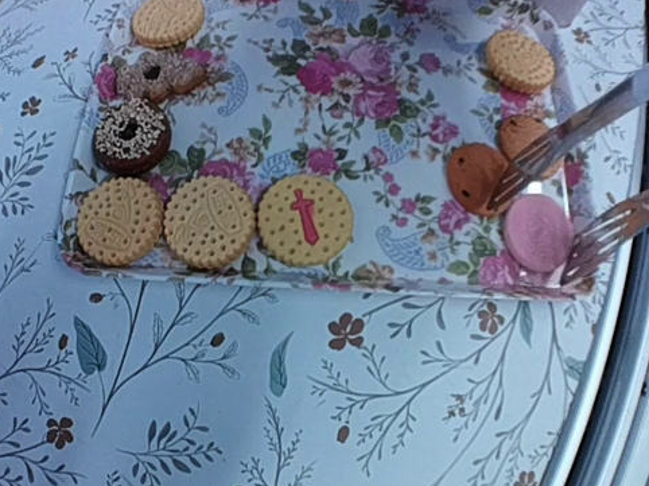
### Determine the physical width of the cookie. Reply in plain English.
Just about 46 millimetres.

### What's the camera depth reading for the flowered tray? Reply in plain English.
Close to 246 millimetres.

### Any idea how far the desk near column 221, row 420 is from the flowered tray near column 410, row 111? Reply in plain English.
Around 198 millimetres, point to point.

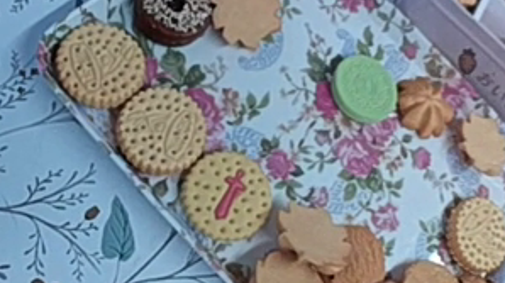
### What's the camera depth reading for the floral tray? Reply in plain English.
Close to 320 millimetres.

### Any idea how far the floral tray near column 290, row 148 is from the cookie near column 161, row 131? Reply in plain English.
Around 77 millimetres, point to point.

